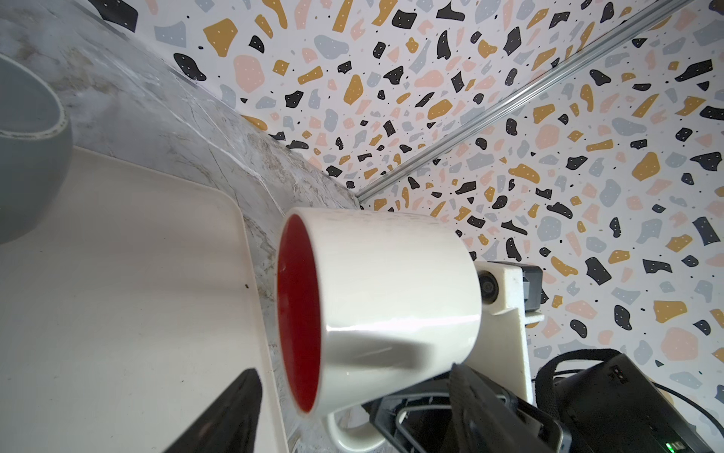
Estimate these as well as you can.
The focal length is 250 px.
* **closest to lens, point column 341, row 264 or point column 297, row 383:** point column 341, row 264
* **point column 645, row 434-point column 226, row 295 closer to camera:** point column 645, row 434
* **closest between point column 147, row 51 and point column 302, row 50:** point column 147, row 51
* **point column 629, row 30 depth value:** 59.8 centimetres
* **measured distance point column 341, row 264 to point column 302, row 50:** 47.8 centimetres
